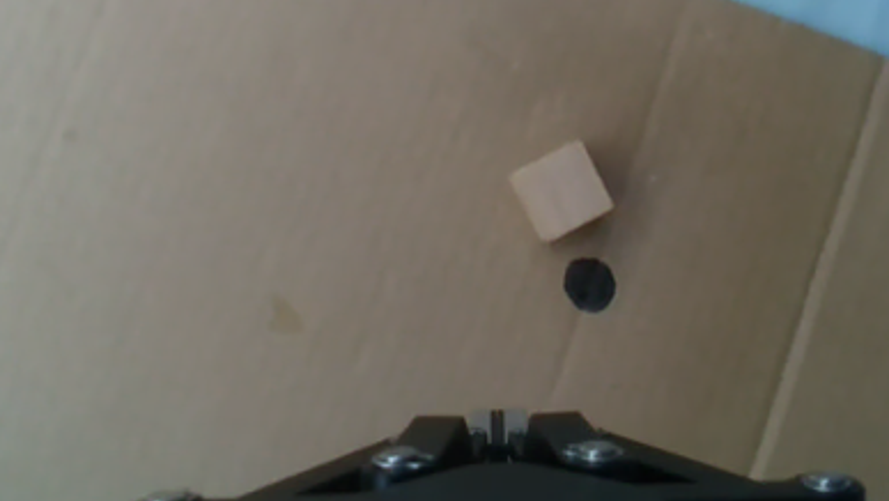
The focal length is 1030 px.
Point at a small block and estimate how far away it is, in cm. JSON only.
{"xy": [559, 187], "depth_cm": 38.9}
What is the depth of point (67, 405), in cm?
39.3
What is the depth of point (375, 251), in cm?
40.6
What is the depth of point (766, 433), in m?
0.414
